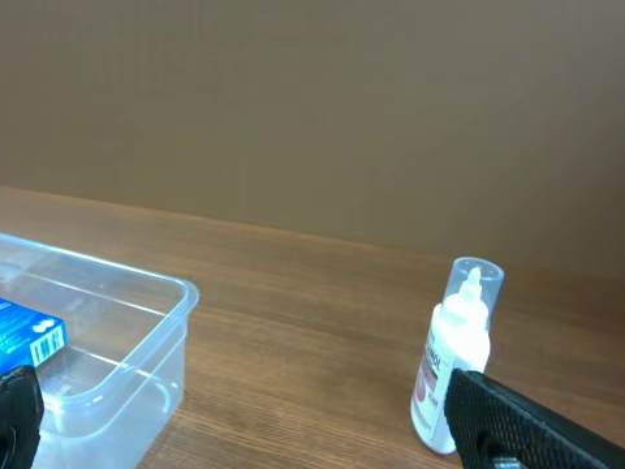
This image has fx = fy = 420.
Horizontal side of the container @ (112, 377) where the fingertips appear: right
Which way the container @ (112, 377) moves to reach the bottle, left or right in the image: right.
